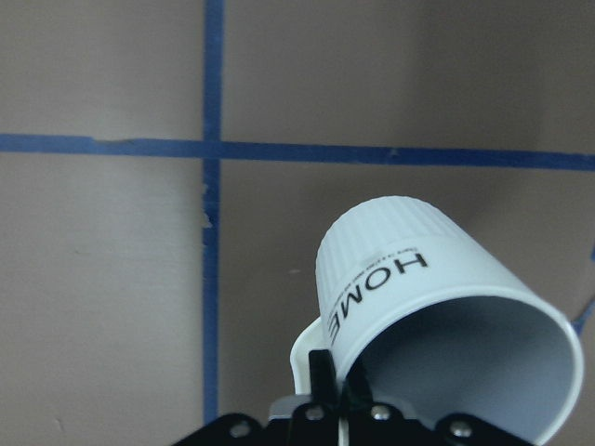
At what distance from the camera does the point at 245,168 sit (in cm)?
24.2

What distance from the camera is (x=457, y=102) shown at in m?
0.23

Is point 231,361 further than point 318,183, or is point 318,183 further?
point 231,361

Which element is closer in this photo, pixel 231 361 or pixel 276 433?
pixel 276 433

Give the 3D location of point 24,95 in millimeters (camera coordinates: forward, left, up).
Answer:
(224, 144, 68)

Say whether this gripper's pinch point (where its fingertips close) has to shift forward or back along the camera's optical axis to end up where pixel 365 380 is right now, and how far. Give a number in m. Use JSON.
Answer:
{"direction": "back", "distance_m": 0.024}

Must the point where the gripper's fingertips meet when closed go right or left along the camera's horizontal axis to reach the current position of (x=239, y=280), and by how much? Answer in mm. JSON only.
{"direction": "left", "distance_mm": 50}

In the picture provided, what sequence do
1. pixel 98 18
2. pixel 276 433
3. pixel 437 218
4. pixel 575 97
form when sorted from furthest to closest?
pixel 575 97 → pixel 98 18 → pixel 437 218 → pixel 276 433

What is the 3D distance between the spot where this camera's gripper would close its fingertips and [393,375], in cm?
5.2

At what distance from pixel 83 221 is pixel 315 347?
15.0 cm

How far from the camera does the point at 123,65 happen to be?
0.22m

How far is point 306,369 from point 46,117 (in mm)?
187

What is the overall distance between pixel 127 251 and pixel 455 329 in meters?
0.18

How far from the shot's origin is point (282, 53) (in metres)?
0.22

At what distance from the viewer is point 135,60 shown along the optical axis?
22.1 cm

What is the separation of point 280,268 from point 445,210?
0.343 ft

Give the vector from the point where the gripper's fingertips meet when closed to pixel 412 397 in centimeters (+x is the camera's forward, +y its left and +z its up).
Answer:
(2.9, -3.7, -1.8)

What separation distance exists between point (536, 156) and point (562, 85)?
40 mm

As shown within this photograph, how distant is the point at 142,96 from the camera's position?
0.23 metres

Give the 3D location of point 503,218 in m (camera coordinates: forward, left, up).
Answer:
(0.258, -0.122, 0.004)

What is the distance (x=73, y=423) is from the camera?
294mm

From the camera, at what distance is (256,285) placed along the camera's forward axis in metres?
0.27

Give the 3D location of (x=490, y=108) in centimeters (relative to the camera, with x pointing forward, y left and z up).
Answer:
(23.7, -10.4, 6.4)

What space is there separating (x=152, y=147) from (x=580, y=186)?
0.811ft

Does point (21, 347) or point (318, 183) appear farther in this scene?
point (21, 347)

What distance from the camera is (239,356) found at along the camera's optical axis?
0.925 feet

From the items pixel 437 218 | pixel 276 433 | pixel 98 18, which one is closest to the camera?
pixel 276 433
